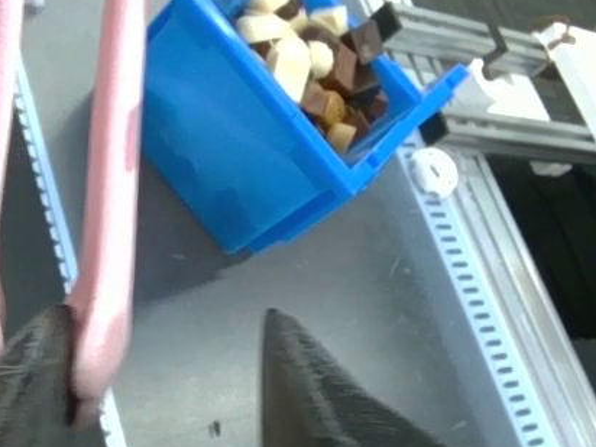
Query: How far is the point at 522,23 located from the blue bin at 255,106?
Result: 113.2in
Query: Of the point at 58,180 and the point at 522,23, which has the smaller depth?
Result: the point at 58,180
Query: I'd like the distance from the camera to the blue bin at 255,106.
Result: 20.7in
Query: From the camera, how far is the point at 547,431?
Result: 29.0in
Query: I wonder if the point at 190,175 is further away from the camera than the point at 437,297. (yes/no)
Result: no
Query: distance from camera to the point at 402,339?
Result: 26.5in
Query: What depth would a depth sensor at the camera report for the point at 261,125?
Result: 20.9in
